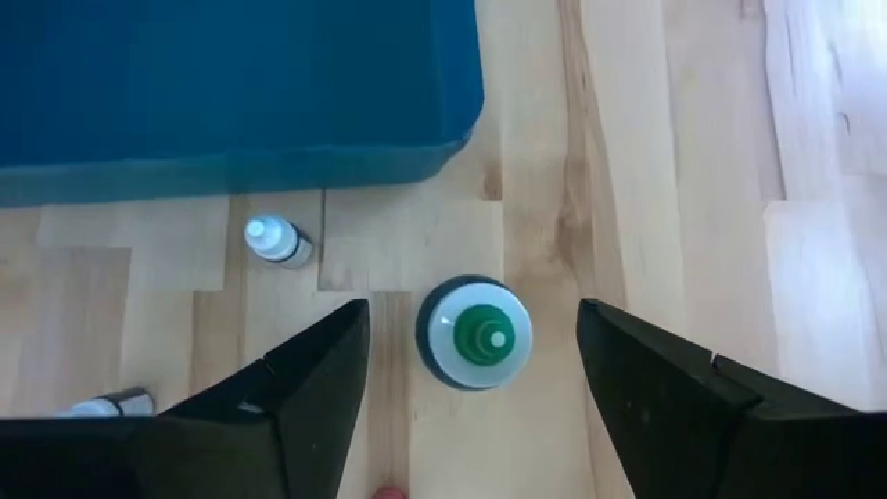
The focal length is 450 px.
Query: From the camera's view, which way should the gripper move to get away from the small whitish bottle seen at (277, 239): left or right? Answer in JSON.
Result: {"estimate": "right"}
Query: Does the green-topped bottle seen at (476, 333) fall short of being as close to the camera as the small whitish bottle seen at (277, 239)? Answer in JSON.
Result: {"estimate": "no"}
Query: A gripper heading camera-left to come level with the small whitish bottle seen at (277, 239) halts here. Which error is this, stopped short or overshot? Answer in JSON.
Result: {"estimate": "stopped short"}
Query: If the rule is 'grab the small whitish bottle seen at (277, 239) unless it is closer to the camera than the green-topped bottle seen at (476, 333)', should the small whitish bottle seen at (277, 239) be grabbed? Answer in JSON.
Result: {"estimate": "yes"}
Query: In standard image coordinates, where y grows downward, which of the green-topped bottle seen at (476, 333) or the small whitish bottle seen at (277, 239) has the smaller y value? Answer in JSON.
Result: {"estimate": "the small whitish bottle"}
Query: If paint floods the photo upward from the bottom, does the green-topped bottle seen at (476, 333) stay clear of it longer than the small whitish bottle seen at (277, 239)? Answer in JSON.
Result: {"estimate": "no"}
